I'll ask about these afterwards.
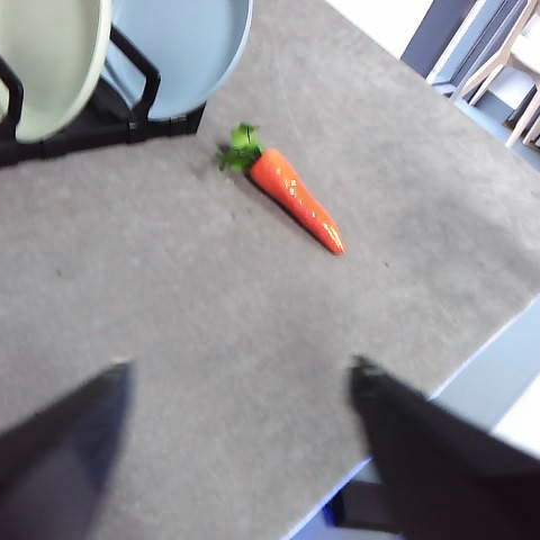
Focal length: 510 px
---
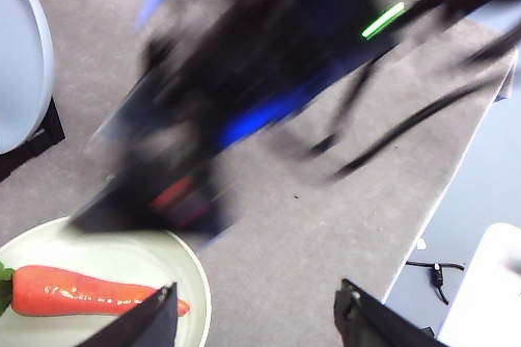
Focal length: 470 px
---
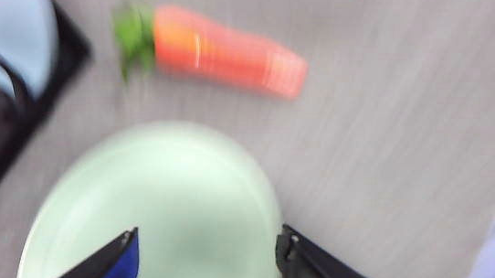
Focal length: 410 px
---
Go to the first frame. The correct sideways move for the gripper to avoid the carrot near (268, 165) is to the left.
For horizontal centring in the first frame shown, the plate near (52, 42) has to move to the right.
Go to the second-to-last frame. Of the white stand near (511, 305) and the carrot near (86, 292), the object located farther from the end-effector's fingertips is the white stand.
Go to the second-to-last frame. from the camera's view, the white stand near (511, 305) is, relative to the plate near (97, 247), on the right.
